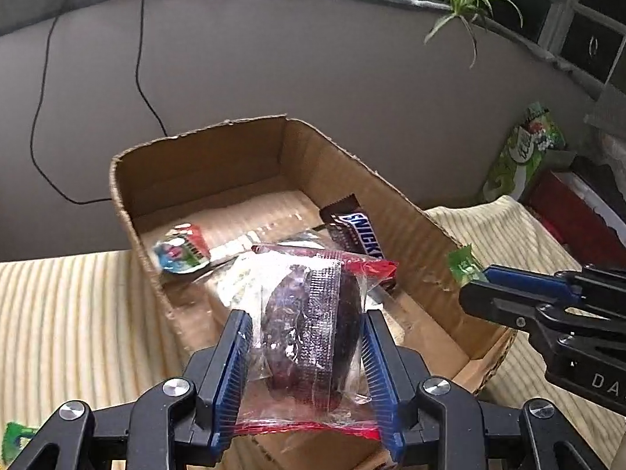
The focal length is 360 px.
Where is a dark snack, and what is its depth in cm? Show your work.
Position in the image: (350, 227)
Endpoints: (334, 242), (371, 224)
Apparent span = √((371 - 334)² + (242 - 224)²) = 41 px
Physical span ≈ 2.9 cm
Distance from the camera = focal length · physical span / apparent span = 360 · 2.9 / 41 = 25.5 cm
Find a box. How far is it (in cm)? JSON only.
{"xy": [253, 180], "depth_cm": 32.5}
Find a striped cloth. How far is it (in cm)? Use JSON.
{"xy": [79, 322], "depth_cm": 19.3}
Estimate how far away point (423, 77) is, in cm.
58.2
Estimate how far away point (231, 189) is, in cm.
31.3
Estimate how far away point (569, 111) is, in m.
0.761
